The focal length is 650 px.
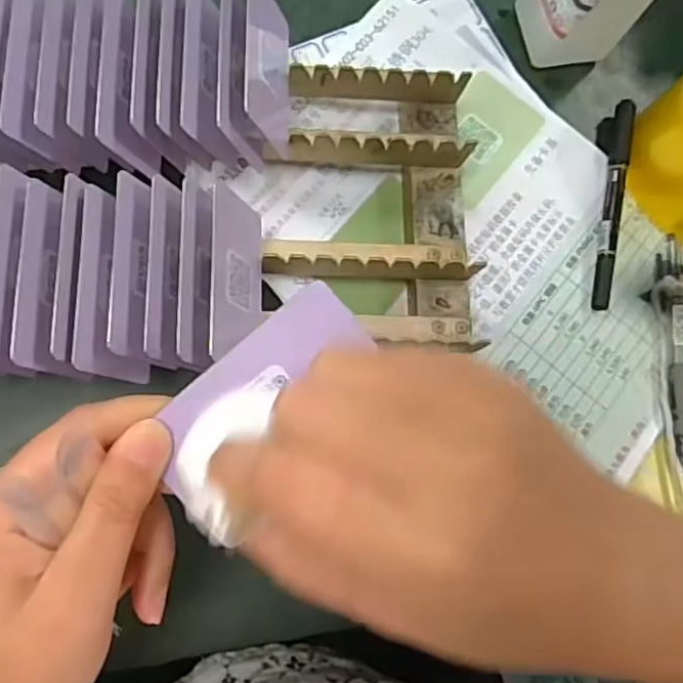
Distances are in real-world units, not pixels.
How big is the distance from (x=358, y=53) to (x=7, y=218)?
0.806 ft

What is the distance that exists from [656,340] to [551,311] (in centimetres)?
6.4

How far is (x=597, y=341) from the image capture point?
1.317 ft

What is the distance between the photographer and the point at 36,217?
0.919 feet

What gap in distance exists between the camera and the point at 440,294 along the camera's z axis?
37.0 centimetres

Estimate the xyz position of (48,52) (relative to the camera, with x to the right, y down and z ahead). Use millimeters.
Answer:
(-141, -139, 294)

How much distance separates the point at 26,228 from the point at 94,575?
0.163 meters

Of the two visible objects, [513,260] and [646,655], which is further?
[513,260]

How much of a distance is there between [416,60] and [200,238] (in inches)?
8.44

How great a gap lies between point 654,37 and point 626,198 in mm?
124

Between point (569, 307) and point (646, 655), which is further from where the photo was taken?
point (569, 307)

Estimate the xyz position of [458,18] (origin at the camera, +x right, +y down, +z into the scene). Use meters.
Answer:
(0.074, -0.212, 0.427)

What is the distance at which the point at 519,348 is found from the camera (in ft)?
1.284

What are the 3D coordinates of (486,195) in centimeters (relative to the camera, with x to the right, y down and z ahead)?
(8.7, -9.1, 40.7)

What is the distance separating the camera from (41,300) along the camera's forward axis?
276mm

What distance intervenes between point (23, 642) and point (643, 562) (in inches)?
7.15

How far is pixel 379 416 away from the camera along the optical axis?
172mm

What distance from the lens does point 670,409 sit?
0.395 m

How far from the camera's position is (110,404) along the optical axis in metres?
0.211

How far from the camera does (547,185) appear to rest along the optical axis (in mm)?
416
